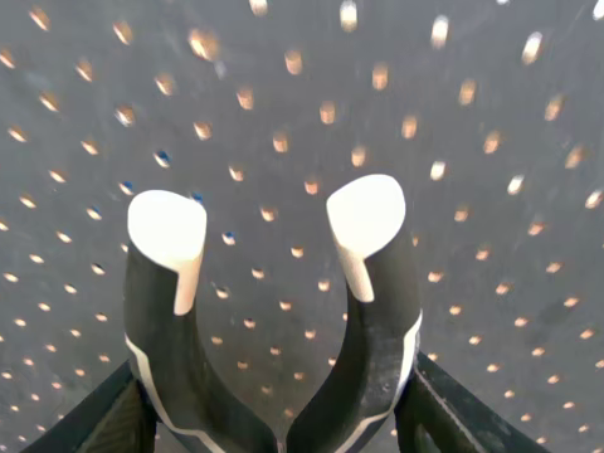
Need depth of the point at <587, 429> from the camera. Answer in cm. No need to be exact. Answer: About 20 centimetres
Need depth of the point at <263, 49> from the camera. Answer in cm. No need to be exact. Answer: About 13 centimetres
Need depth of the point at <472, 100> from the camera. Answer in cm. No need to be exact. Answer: About 13 centimetres
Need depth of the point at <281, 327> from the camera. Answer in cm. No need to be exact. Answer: About 18 centimetres
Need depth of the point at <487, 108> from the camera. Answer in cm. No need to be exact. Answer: About 14 centimetres
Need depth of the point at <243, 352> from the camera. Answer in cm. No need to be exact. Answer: About 18 centimetres
